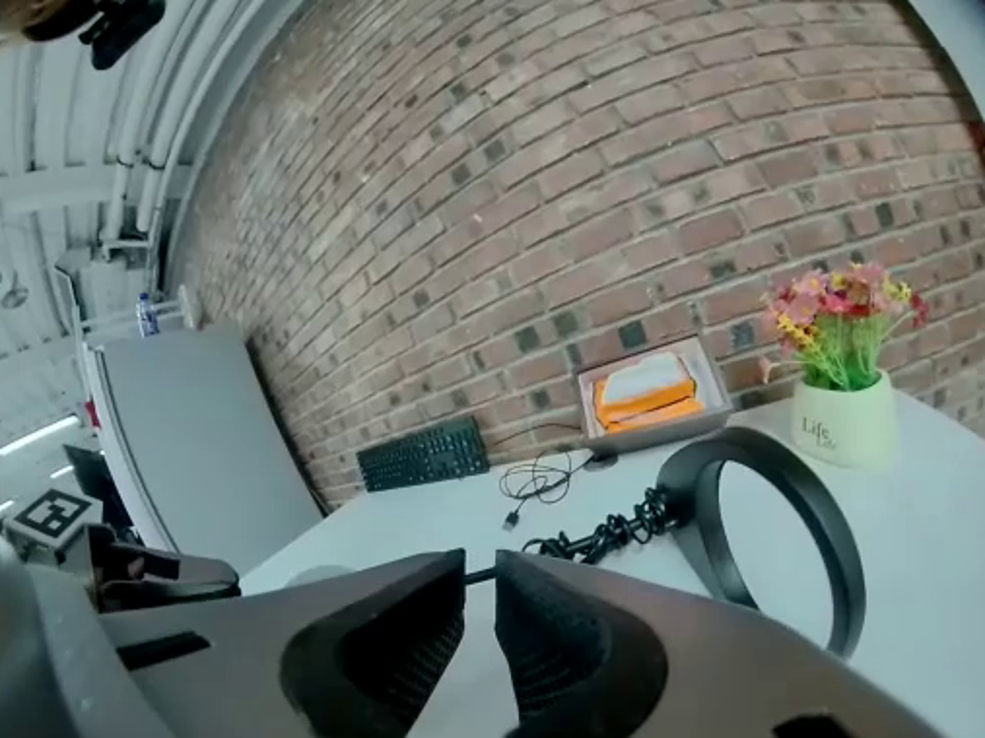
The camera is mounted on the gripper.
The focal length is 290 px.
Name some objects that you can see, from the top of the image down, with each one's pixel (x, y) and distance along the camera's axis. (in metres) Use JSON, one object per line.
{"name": "orange and white package", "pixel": [655, 389], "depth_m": 0.357}
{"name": "open cardboard box", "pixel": [717, 402], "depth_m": 0.313}
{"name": "black keyboard", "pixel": [449, 449], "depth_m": 0.643}

